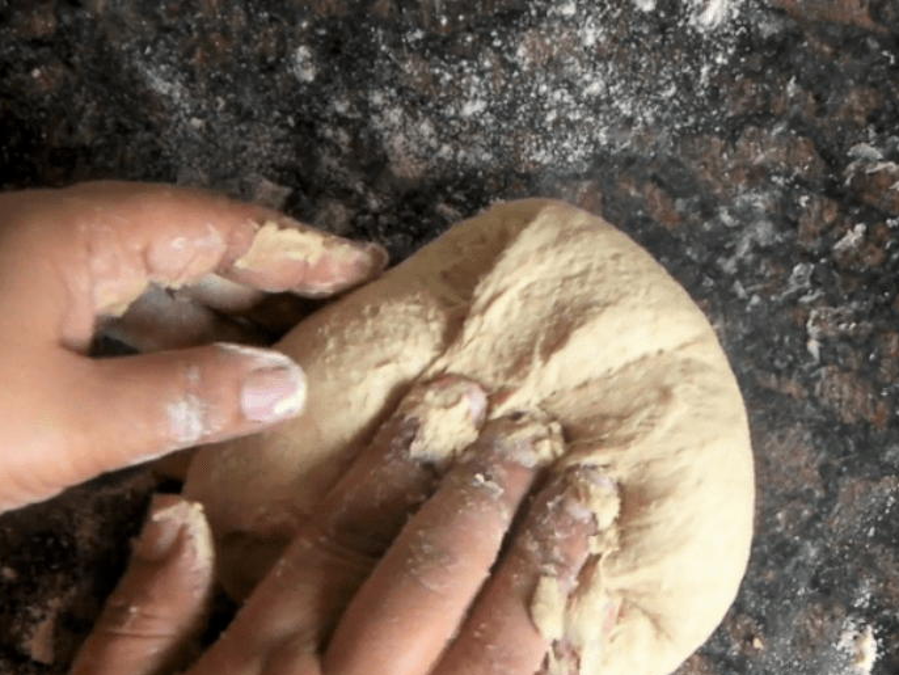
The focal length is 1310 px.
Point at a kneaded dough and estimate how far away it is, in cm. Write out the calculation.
Location: (566, 368)
Edge pixels: (299, 325), (751, 526)
Span in the image = √((751 − 299)² + (526 − 325)²) = 495 px
Actual span ≈ 14.5 cm
Depth = focal length × actual span ÷ span in the image = 1310 × 14.5 ÷ 495 = 38.4 cm
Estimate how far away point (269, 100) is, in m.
0.448
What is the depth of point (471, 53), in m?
0.449
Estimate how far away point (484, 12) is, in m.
0.448
